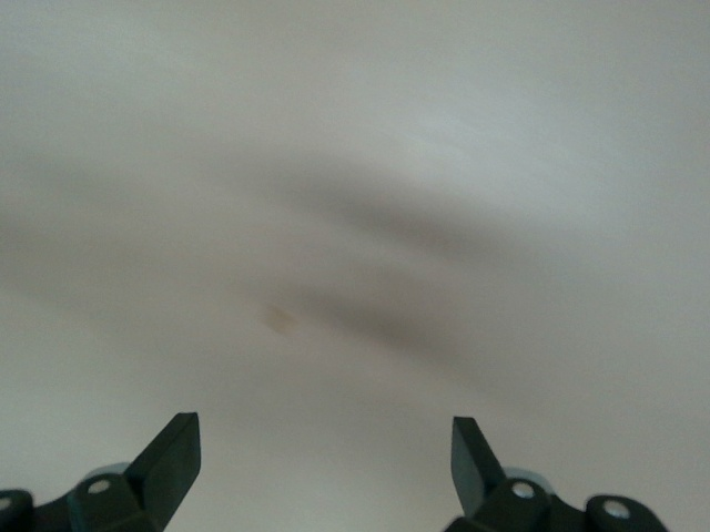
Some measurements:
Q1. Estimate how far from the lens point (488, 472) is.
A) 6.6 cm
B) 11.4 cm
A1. B

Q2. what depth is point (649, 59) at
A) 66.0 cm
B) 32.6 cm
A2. B

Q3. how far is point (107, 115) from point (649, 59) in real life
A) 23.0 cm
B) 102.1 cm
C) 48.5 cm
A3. C

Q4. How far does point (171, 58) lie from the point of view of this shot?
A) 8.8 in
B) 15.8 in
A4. B

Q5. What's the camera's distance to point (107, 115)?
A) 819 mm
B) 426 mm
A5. B

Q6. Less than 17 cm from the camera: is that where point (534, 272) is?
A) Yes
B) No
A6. B

